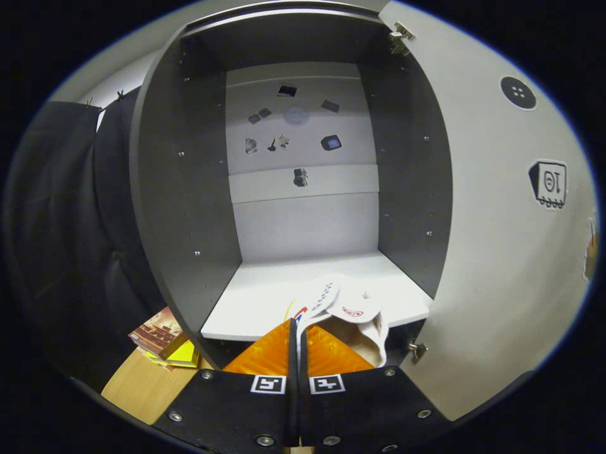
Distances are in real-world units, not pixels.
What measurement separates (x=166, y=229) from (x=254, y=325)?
0.585ft

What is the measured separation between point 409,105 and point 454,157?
0.141 m

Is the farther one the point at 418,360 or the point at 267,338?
the point at 418,360

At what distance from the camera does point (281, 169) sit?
0.445 metres

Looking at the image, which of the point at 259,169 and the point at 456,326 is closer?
the point at 456,326

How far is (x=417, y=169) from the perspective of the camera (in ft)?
0.898

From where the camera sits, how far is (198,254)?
0.896 feet

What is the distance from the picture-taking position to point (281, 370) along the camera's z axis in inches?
3.01

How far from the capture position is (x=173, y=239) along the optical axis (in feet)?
0.705

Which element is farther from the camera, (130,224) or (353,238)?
(130,224)

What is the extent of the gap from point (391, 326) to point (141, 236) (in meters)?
0.325

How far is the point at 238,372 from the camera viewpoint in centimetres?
7.1

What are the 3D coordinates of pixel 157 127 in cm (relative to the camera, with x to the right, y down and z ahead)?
(-17.3, -14.0, 17.4)

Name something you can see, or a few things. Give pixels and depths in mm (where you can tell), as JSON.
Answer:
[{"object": "white bottom shelf", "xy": [268, 297], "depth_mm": 312}, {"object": "shoe cabinet", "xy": [185, 189], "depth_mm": 253}, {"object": "white shoe", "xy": [353, 309]}]

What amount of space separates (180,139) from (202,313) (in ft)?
0.951

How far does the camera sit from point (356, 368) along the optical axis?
75 mm

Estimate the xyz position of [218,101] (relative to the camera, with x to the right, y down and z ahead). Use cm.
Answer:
(-18.7, -32.9, 35.5)

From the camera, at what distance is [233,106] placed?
1.319 feet
